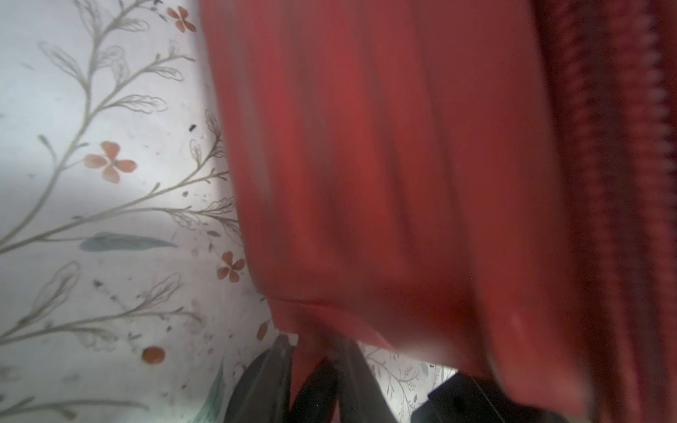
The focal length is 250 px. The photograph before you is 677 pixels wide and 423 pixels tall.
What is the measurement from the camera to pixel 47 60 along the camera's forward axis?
0.07m

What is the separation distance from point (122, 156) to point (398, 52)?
0.10 m

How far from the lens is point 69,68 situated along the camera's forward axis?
0.260 feet

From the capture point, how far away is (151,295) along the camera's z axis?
0.09 m

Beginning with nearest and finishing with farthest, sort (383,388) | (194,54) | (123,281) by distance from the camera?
1. (123,281)
2. (194,54)
3. (383,388)

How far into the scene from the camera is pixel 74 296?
0.07 meters

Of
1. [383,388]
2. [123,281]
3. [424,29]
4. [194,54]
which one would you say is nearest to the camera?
[424,29]

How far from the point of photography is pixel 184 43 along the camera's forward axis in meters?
0.11

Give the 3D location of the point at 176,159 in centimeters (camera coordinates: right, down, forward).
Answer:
(-7.0, -2.1, 10.3)

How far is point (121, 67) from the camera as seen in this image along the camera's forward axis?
0.299ft

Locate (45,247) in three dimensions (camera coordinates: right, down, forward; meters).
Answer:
(-0.089, 0.010, 0.069)

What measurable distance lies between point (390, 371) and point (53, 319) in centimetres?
20.9

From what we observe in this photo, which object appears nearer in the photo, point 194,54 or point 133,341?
point 133,341

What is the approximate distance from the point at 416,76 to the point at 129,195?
4.10 inches

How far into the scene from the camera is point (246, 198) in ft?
0.36

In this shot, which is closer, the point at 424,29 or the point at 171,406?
the point at 424,29

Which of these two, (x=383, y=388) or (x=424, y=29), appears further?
(x=383, y=388)

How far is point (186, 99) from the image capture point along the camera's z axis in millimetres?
110

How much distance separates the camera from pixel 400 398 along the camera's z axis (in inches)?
8.46

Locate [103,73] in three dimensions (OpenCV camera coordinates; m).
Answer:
(-0.088, -0.049, 0.086)

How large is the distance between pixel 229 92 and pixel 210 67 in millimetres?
18

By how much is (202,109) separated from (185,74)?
16 mm

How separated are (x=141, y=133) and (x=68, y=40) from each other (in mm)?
35
